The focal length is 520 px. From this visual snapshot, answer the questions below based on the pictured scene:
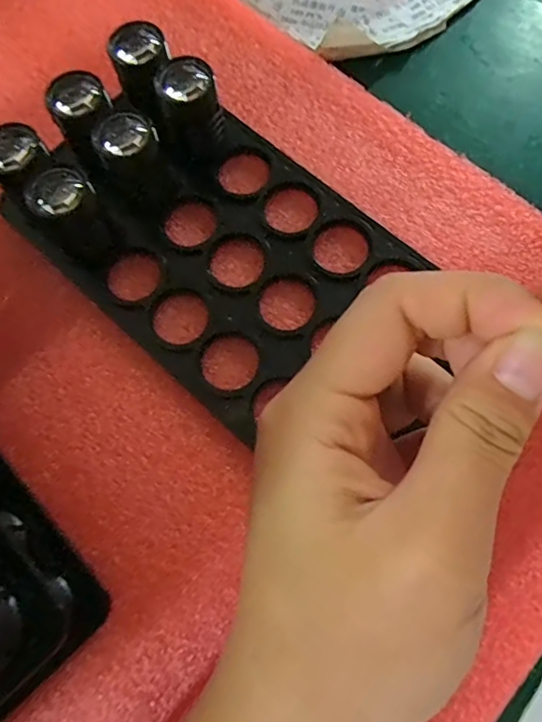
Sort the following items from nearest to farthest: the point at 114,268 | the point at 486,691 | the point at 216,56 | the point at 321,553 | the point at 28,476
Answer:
the point at 321,553 → the point at 486,691 → the point at 28,476 → the point at 114,268 → the point at 216,56

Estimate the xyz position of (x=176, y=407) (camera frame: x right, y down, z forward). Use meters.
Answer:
(-0.036, 0.018, 0.196)

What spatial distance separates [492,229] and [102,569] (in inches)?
7.79

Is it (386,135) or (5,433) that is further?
(386,135)

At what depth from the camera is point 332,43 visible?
9.45 inches

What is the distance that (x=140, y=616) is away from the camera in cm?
17.4

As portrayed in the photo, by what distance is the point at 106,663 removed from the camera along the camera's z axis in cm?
17.1

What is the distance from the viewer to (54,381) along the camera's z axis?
20.1 centimetres

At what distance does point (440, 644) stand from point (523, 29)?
0.922 feet

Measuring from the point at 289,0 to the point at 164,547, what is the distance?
10.41 inches

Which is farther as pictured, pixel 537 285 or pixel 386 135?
pixel 386 135

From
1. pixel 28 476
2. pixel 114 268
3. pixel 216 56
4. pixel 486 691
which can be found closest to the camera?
pixel 486 691

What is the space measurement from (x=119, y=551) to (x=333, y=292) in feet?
0.405

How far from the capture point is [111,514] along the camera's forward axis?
185 mm

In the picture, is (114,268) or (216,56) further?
(216,56)

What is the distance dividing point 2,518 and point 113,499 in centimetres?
3.6

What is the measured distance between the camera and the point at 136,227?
0.214 metres

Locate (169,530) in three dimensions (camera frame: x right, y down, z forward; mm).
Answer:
(-36, 60, 183)

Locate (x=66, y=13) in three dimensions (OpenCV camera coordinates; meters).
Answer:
(-0.101, -0.171, 0.254)

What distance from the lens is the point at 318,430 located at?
117 millimetres

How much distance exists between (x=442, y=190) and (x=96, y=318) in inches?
6.03

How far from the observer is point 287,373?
193 mm

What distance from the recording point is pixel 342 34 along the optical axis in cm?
23.8
